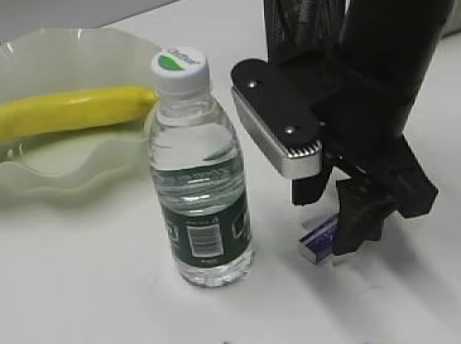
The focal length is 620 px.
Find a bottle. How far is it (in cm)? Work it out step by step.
Location: (196, 155)
Endpoints: (152, 174), (241, 159)
Span in the image = sqrt((241 - 152)^2 + (174 - 159)^2) = 90 px
Real span: about 5.5 cm
Depth = focal length * real span / span in the image = 620 * 5.5 / 90 = 37.9 cm
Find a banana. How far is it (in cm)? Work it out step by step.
Location: (63, 111)
Endpoints: (38, 96), (45, 133)
Span in the image = sqrt((45 - 38)^2 + (133 - 96)^2) = 38 px
Real span: about 3.2 cm
Depth = focal length * real span / span in the image = 620 * 3.2 / 38 = 52.2 cm
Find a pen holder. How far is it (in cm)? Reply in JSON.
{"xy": [305, 19], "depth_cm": 56.5}
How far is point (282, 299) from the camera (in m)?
0.437
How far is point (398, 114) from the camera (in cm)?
35.3
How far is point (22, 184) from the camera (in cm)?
49.6
